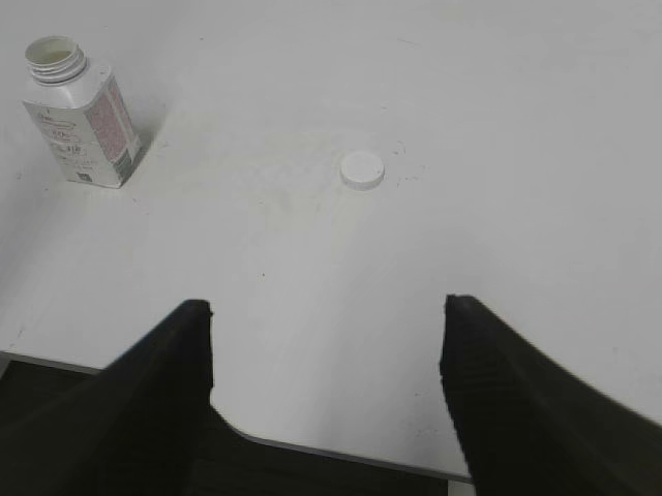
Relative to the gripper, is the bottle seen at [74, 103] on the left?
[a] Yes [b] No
[a] Yes
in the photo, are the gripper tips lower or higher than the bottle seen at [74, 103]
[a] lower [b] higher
[a] lower
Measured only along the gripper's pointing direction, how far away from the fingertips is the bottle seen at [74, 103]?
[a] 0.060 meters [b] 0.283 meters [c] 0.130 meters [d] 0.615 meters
[b] 0.283 meters
